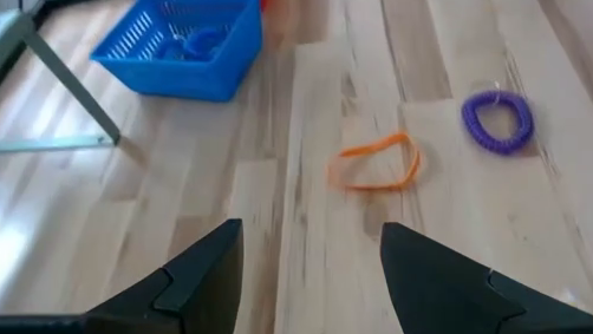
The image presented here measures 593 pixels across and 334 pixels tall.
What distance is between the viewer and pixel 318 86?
0.350 m

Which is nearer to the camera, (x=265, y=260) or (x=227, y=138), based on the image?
(x=265, y=260)

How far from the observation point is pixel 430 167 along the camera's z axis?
0.901ft

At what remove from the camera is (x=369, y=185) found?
0.277 m

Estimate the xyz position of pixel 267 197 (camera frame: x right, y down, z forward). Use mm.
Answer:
(-22, 23, 291)

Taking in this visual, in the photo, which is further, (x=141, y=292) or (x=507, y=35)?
(x=507, y=35)

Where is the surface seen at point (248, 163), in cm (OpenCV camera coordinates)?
(-4.0, -0.3, 31.5)

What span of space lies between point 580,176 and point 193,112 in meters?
0.310

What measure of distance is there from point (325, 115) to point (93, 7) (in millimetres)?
452

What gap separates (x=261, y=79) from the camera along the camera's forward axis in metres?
0.374

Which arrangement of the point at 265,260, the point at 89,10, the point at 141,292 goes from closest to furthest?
the point at 141,292 → the point at 265,260 → the point at 89,10

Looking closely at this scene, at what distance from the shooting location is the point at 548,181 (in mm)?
249

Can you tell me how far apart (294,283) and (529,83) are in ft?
0.761

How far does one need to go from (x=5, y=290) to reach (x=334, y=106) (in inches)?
12.23

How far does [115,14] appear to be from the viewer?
1.748ft

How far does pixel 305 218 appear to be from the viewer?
273 mm

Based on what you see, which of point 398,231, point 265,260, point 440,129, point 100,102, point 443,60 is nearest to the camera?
point 398,231

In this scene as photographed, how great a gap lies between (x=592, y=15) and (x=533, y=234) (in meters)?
0.213

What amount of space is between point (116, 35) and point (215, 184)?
0.209 m

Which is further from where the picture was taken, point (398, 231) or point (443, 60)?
point (443, 60)

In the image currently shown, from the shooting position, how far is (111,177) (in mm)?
342

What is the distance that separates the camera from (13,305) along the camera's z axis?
28.4 cm

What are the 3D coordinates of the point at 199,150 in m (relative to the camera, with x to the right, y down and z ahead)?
(-0.087, -0.015, 0.337)
